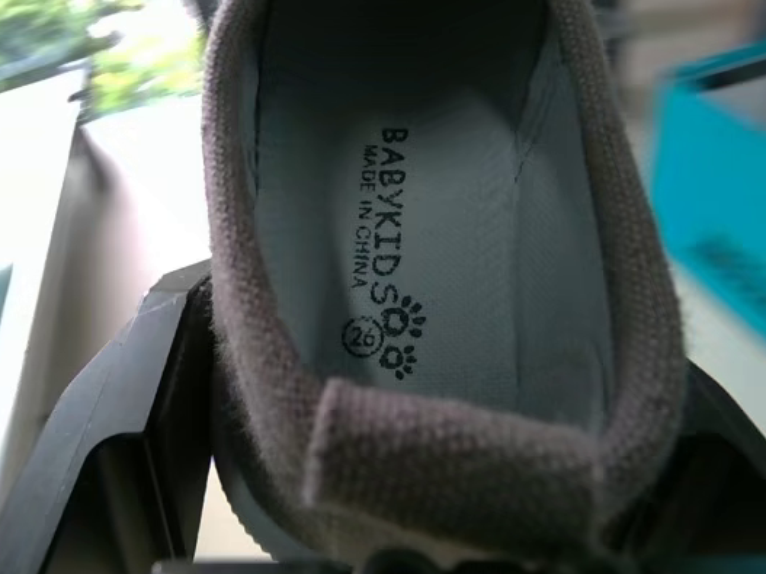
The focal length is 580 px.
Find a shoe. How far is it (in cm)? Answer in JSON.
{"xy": [451, 377], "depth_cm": 10.2}
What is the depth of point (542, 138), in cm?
9.2
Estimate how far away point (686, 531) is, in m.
0.066
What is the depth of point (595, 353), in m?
0.066
